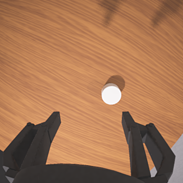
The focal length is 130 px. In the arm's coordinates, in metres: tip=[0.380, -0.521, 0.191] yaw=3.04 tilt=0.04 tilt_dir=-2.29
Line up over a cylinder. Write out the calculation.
Cylinder: pixel (110, 93)
Spot straight below the gripper: (93, 85)
Gap right in the picture ~ 0.033 m
Gap up in the picture ~ -0.010 m
Picture right, in the arm's axes = (cos(yaw), sin(yaw)) = (cos(3.04), sin(3.04)) = (-0.995, 0.101)
Picture up, in the arm's axes = (-sin(yaw), cos(yaw)) = (-0.101, -0.995)
Move = gap right * picture right + gap up * picture up = 0.033 * (-0.995, 0.101) + (-0.010) * (-0.101, -0.995) = (-0.032, 0.013) m
Target = tip + move = (0.380, -0.521) + (-0.032, 0.013) = (0.348, -0.508) m
Distance to move = sqrt((-0.032)**2 + 0.013**2) = 0.035 m
Already lined up (within 0.02 m)? 0.035 >= 0.02, so no
